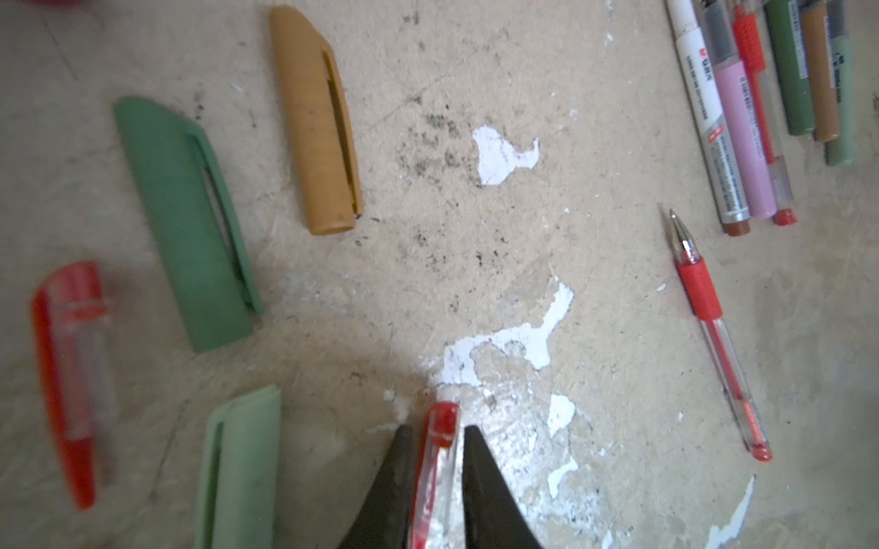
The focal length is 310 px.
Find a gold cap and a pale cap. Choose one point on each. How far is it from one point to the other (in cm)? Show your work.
Gold cap: at (314, 124), depth ≈ 8.3 cm
Pale cap: at (238, 465), depth ≈ 7.4 cm
Gap across the image ≈ 8.3 cm
Depth gap = 8.3 - 7.4 = 0.9 cm
Distance = √(gap across the image² + depth gap²) = √(8.3² + 0.9²) = 8.3 cm
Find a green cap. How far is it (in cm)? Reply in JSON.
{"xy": [188, 223], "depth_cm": 7.2}
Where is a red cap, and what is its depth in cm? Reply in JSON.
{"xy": [431, 479], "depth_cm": 9.9}
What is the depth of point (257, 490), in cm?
7.6
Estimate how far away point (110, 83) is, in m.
0.08
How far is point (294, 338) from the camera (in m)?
0.09
